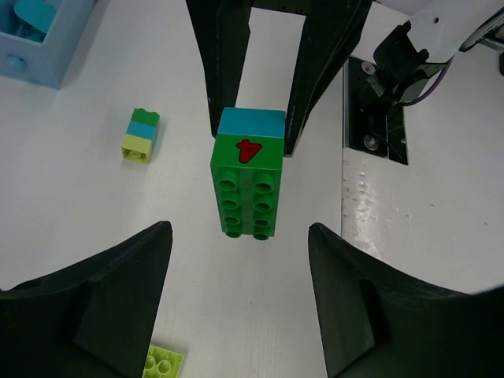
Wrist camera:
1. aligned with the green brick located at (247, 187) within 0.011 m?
no
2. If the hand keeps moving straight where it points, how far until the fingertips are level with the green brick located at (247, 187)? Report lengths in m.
0.009 m
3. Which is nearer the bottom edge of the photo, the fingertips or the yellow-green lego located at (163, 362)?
the yellow-green lego located at (163, 362)
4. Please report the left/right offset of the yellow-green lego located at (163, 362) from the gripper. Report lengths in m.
0.080 m to the left
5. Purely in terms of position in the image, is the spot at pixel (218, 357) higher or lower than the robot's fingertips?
lower
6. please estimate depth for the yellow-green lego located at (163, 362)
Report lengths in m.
0.307 m
